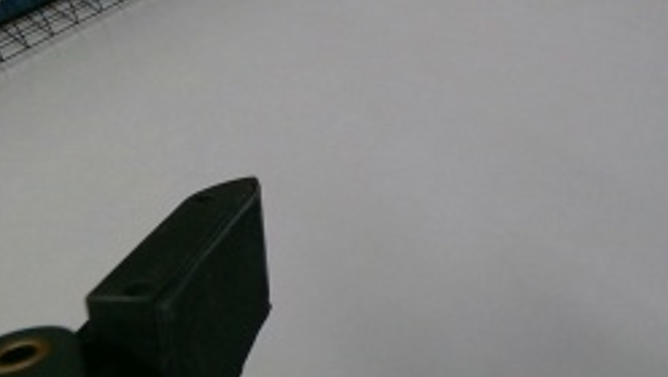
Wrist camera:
the point at column 507, row 25 compared to the point at column 262, row 337, nearer - the point at column 262, row 337
depth to the point at column 523, row 332 - 189 millimeters
foreground pick, the point at column 429, row 241 vs the point at column 602, row 346 - the point at column 602, row 346
